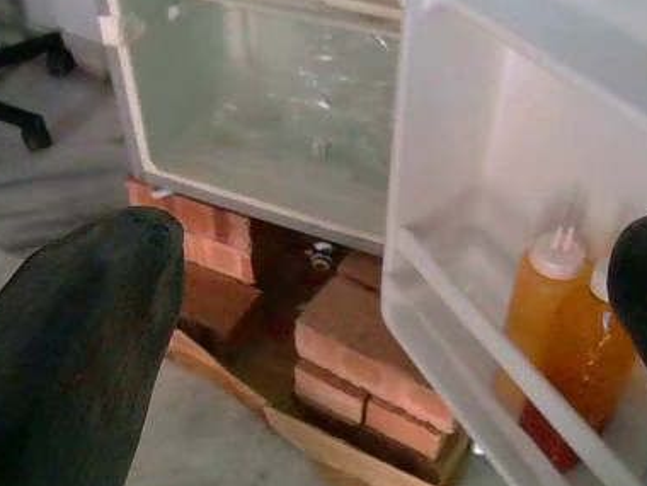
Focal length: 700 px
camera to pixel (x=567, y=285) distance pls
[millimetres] 486 mm
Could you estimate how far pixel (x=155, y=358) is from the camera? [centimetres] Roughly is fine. 10 cm
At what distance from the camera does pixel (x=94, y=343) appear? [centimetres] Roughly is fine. 7 cm
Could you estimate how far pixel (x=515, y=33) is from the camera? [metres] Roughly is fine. 0.40 m
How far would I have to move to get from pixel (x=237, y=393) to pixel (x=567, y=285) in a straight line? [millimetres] 550 mm
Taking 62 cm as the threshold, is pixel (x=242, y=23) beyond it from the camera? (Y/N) Y
